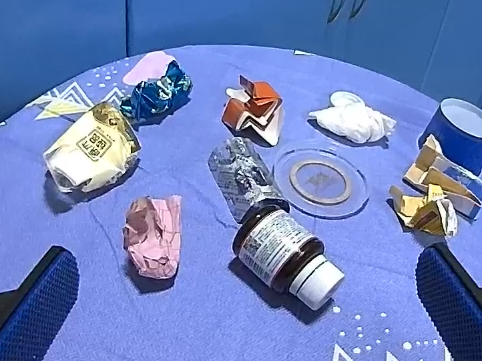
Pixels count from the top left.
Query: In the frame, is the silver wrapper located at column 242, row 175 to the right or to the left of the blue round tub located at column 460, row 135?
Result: left
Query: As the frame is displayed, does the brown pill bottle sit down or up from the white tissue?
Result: down
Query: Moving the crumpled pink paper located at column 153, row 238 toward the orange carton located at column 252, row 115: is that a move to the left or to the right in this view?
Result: right
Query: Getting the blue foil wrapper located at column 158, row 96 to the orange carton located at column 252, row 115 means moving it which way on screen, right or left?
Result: right
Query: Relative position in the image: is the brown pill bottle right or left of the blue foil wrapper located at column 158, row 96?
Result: right
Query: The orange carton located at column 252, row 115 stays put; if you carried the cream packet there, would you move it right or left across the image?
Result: right
